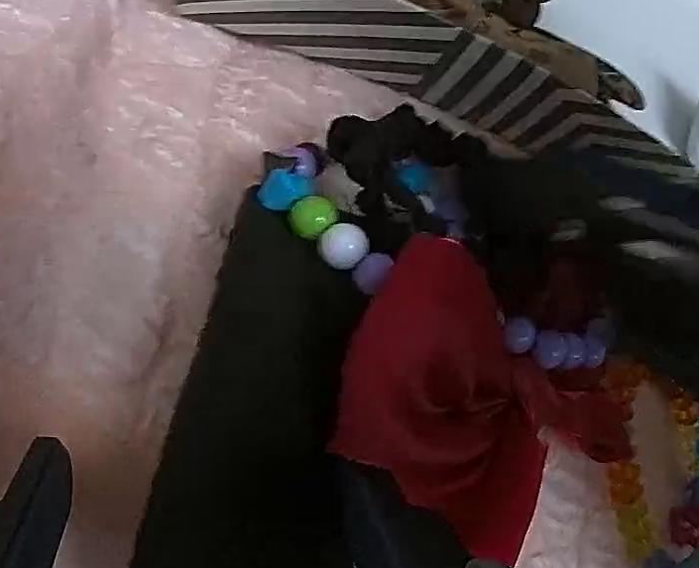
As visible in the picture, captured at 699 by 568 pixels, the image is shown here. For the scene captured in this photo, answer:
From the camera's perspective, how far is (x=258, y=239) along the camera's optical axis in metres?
0.125

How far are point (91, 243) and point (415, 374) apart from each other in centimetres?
7.7

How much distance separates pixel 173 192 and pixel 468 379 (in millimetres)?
82

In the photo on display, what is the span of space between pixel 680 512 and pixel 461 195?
0.438 feet

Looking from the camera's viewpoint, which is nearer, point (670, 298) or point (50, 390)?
point (670, 298)

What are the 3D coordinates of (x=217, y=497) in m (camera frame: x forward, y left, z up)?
(0.098, 0.022, -0.036)

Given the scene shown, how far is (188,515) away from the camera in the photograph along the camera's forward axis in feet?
0.313

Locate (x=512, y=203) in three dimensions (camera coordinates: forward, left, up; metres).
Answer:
(0.139, -0.038, 0.018)

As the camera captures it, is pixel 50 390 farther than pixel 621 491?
No

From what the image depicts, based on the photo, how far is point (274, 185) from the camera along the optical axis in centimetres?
12.8

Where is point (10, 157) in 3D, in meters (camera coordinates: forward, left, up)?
(0.109, 0.068, 0.027)

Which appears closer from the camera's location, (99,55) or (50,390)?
(50,390)

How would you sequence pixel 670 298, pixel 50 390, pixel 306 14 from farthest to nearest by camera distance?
pixel 306 14 → pixel 50 390 → pixel 670 298

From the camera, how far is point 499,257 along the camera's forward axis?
149 millimetres

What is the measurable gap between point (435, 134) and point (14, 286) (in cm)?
11.2

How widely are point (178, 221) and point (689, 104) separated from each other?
0.260 meters

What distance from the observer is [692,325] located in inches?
3.29

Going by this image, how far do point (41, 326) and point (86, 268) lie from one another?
0.67 inches

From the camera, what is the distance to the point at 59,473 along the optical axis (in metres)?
0.096

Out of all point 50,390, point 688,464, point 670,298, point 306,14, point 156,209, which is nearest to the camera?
point 670,298

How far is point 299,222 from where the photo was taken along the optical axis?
0.411 ft

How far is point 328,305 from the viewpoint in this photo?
12.1 centimetres

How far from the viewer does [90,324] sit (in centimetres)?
12.4
